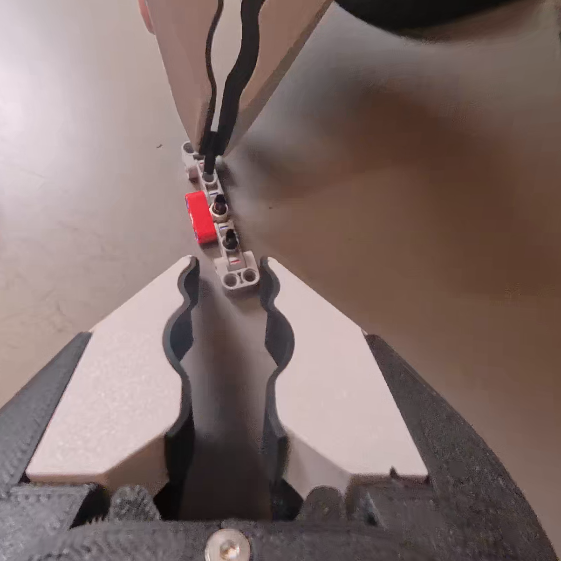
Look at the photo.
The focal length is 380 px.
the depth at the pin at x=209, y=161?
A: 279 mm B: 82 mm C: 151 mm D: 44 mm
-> C: 151 mm
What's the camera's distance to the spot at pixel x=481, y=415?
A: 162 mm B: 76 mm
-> A: 162 mm
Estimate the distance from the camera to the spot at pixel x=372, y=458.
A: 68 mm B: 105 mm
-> A: 68 mm
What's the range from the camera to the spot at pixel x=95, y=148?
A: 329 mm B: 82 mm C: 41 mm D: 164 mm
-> D: 164 mm
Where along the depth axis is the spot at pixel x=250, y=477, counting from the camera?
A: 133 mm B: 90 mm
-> A: 133 mm
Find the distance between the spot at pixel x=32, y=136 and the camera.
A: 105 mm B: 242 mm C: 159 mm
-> C: 159 mm
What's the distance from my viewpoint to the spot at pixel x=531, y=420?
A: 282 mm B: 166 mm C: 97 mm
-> B: 166 mm
